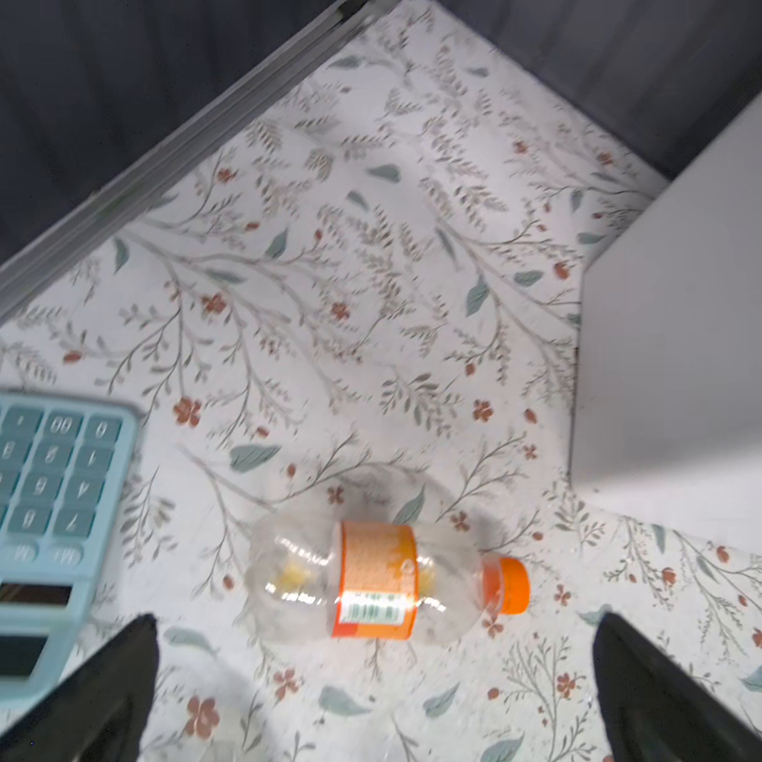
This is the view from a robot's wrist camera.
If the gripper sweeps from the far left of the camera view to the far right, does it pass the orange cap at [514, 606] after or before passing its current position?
After
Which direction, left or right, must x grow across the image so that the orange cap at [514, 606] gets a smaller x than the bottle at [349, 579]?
Left
